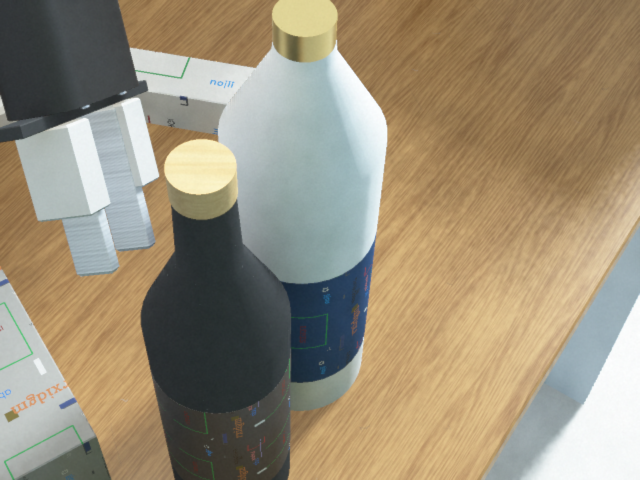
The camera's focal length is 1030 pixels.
From the look of it, the bottle at (311, 191) is 51 cm from the camera.
Comparing the point at (33, 246) and the point at (220, 297), the more distant object is the point at (33, 246).
Going straight from the point at (220, 297) to the bottle at (311, 191) covers 7 cm.
Seen from the camera, of the point at (151, 68) and the point at (29, 469) the further one is the point at (151, 68).
The real-world distance between the point at (58, 180) and the point at (29, 469) is approximately 21 cm.
The camera is separated from the point at (58, 180) by 47 cm.
Comparing the point at (295, 444) and the point at (194, 183), the more distant object is the point at (295, 444).
The vector from the point at (295, 444) to the point at (151, 68) has a length of 33 cm.
